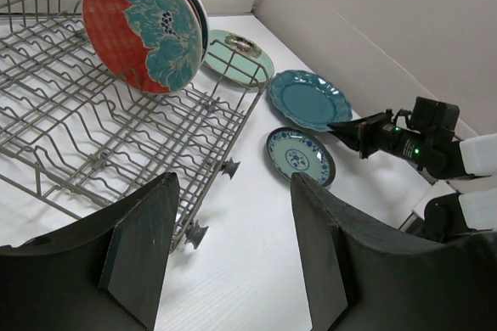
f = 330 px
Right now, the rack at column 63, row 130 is seventeen inches from the gripper tips.
